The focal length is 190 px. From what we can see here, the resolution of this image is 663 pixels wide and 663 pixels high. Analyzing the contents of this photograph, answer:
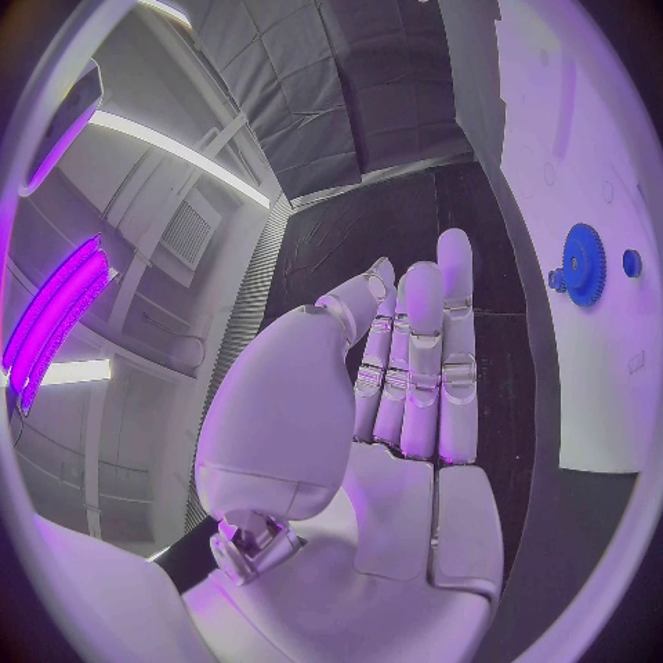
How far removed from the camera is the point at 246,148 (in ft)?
6.300

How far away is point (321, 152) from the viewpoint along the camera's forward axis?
1.058 meters

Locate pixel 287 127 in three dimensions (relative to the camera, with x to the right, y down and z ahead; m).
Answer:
(-0.308, -1.088, 0.938)

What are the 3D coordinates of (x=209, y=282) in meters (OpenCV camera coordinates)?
(-1.288, -0.418, 1.654)

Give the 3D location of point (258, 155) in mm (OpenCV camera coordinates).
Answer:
(-1029, -1941, 2006)

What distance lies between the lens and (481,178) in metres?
0.736

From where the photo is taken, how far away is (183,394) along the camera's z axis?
133.4 centimetres

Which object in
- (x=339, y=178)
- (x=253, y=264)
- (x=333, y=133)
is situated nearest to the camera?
(x=333, y=133)

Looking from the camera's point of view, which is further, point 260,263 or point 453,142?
point 260,263

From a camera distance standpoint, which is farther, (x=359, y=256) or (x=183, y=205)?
(x=183, y=205)

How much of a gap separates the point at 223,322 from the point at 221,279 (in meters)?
0.469

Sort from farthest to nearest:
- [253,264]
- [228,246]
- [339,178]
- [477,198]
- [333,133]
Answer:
[228,246] → [253,264] → [339,178] → [333,133] → [477,198]

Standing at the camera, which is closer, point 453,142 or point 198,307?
point 453,142

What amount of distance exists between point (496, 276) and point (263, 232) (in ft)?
5.821

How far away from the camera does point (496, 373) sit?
21.94 inches

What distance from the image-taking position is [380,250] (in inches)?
35.71

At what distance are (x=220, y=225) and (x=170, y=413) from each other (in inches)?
67.01

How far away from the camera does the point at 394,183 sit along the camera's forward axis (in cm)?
102.4

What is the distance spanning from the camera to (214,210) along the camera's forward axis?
1.752m

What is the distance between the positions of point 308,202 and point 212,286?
1143 millimetres

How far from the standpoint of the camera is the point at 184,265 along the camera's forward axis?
1.493 meters

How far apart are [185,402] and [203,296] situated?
839 mm

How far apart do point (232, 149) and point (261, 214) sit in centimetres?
101.7
